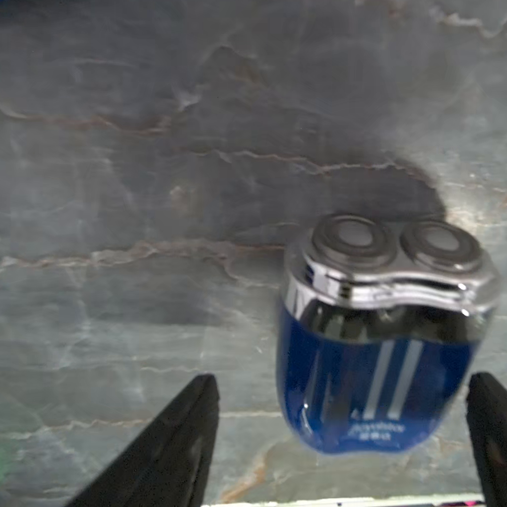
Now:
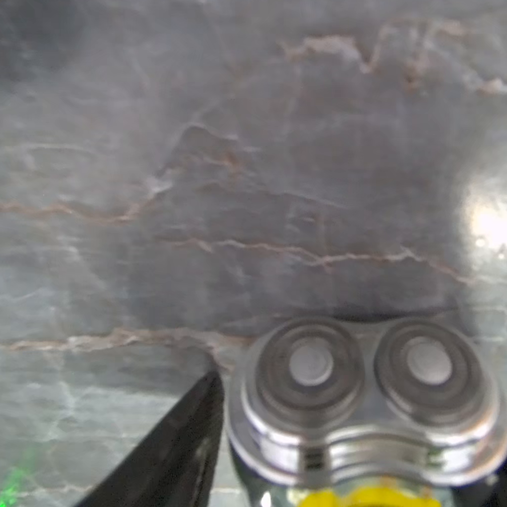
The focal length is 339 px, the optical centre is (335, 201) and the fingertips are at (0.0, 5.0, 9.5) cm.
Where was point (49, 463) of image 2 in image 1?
[57, 395]
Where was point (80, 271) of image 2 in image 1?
[111, 183]
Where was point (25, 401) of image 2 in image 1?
[41, 324]
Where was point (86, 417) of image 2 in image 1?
[99, 339]
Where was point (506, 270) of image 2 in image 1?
[466, 177]
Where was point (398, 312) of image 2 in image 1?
[382, 216]
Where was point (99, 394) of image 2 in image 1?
[115, 313]
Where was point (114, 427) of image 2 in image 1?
[126, 349]
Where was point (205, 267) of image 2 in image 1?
[222, 177]
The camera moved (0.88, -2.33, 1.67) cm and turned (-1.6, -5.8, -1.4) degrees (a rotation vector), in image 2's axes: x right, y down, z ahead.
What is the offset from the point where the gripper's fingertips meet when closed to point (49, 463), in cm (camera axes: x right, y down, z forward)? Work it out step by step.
Same point in image 1: (57, 395)
Lens distortion: small
Corrected for the turn = (57, 395) rotated by (1.6, 5.8, 1.4) degrees = (110, 363)
Disparity in y = 363 - 463 = -100 px
Pixels from centre = 363 - 201 = 162 px
Depth = (focal length * move down - pixels from centre * move ahead) / disparity = (339 * (-2.33) - 162 * 1.67) / (-100) = (-789.87 - 270.54) / (-100) = -1060.41 / (-100) = 10.6 cm
Right of the camera: about -9.0 cm
Down from the camera: about 7.7 cm
Offset = (right, down, depth) - fingertips = (-9.0, 7.7, 10.6) - (0.0, 5.0, 9.5) = (-9.0, 2.7, 1.1) cm
Would the fingertips close on that exact spot? no
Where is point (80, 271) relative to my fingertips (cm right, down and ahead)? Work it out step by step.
Same point in image 1: (111, 183)
Lens distortion: small
Corrected for the turn = (111, 183) rotated by (1.6, 5.8, 1.4) degrees = (158, 170)
Disparity in y = 170 - 271 = -101 px
Pixels from centre = 170 - 201 = -31 px
Depth = (focal length * move down - pixels from centre * move ahead) / disparity = (339 * (-2.33) - (-31) * 1.67) / (-101) = (-789.87 - (-51.77)) / (-101) = -738.1 / (-101) = 7.3 cm
Right of the camera = (x - centre x) * depth / focal length = (80 - 335) * 7.3 / 339 = -5.5 cm
Down from the camera = (y - centre y) * depth / focal length = (271 - 201) * 7.3 / 339 = 1.5 cm
Offset = (right, down, depth) - fingertips = (-5.5, 1.5, 7.3) - (0.0, 5.0, 9.5) = (-5.5, -3.5, -2.2) cm
Would the fingertips close on that exact spot? no
